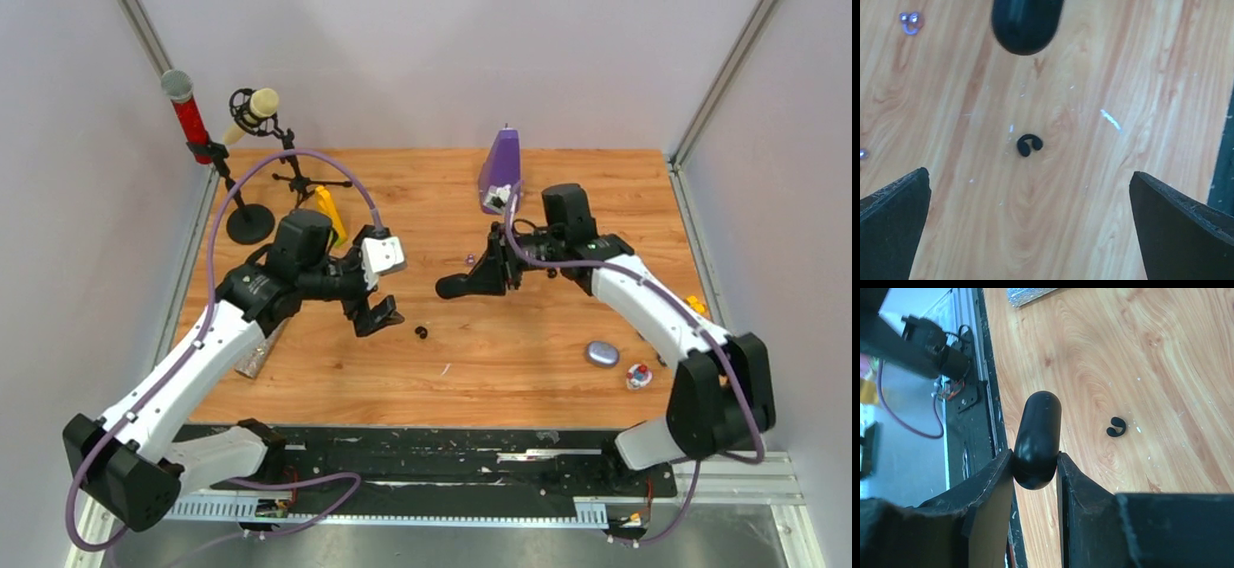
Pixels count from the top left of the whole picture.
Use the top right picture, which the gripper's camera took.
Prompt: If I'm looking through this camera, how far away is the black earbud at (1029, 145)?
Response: 14.8 inches.

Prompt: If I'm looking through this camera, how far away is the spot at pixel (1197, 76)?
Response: 14.8 inches.

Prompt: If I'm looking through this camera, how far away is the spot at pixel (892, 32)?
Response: 16.0 inches.

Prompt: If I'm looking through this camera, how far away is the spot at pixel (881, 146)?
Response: 15.2 inches.

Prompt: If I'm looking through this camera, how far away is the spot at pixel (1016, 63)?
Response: 15.4 inches.

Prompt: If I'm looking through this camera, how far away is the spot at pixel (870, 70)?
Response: 15.7 inches.

